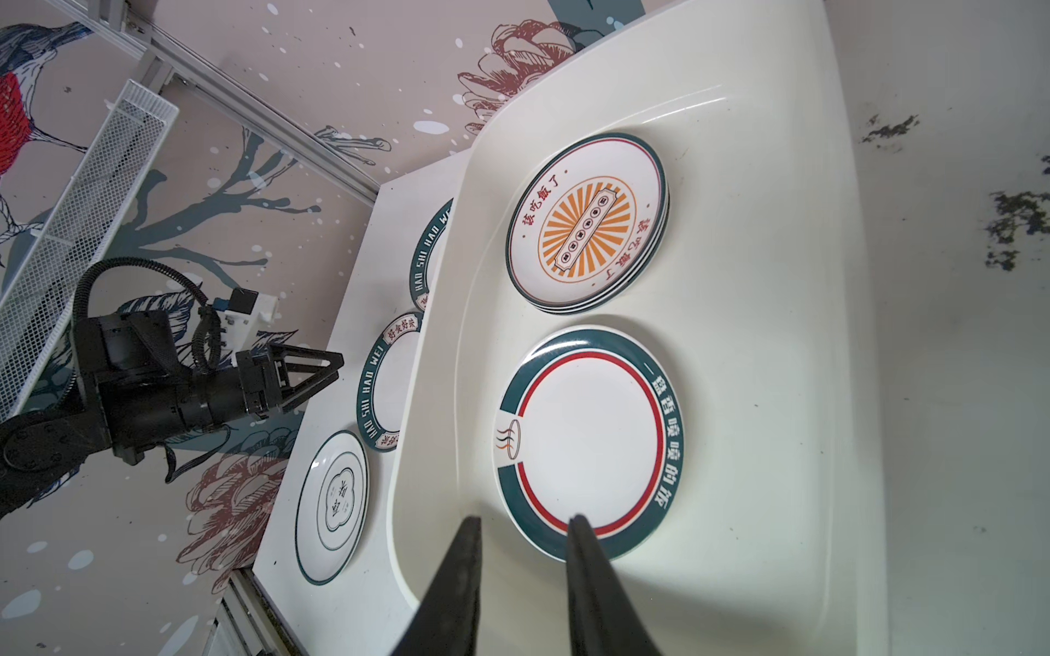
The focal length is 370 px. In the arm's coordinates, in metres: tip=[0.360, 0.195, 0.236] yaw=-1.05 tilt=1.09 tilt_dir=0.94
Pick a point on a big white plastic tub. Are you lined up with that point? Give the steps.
Big white plastic tub: at (756, 572)
Going straight down, the gripper lands at: (717, 527)
Gap right in the picture ≈ 0.017 m
Gap up in the picture ≈ -0.023 m
Picture right, in the arm's axes = (cos(yaw), sin(yaw)) = (cos(-1.05), sin(-1.05)) = (0.498, -0.867)
Picture up, in the arm's axes = (-sin(yaw), cos(yaw)) = (0.867, 0.498)
Move = gap right * picture right + gap up * picture up = 0.017 * (0.498, -0.867) + (-0.023) * (0.867, 0.498) = (-0.011, -0.026) m
Goal = tip + move = (0.360, 0.195) + (-0.011, -0.026) = (0.349, 0.169) m
Distance to move = sqrt((-0.011)^2 + (-0.026)^2) = 0.028 m
Lined up (within 0.02 m)? 0.028 >= 0.02, so no
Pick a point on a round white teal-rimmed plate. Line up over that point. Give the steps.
Round white teal-rimmed plate: at (588, 438)
Going straight down, the gripper lands at: (717, 527)
Gap right in the picture ≈ -0.088 m
Gap up in the picture ≈ 0.064 m
Picture right, in the arm's axes = (cos(yaw), sin(yaw)) = (cos(-1.05), sin(-1.05)) = (0.498, -0.867)
Picture up, in the arm's axes = (-sin(yaw), cos(yaw)) = (0.867, 0.498)
Move = gap right * picture right + gap up * picture up = -0.088 * (0.498, -0.867) + 0.064 * (0.867, 0.498) = (0.012, 0.108) m
Goal = tip + move = (0.360, 0.195) + (0.012, 0.108) = (0.372, 0.303) m
Distance to move = sqrt(0.012^2 + 0.108^2) = 0.109 m
Lined up to begin with (within 0.02 m)? 0.109 >= 0.02, so no
